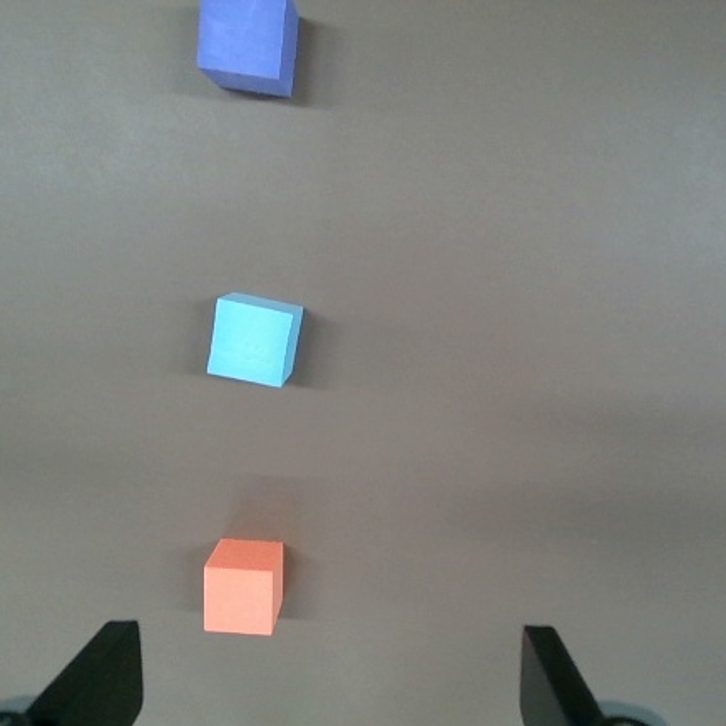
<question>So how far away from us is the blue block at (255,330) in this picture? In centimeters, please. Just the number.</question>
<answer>50.9</answer>
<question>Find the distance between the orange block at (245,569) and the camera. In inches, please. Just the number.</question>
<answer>22.1</answer>
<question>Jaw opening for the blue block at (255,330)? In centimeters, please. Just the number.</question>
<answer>6.5</answer>
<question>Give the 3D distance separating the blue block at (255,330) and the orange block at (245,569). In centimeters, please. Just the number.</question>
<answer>20.9</answer>
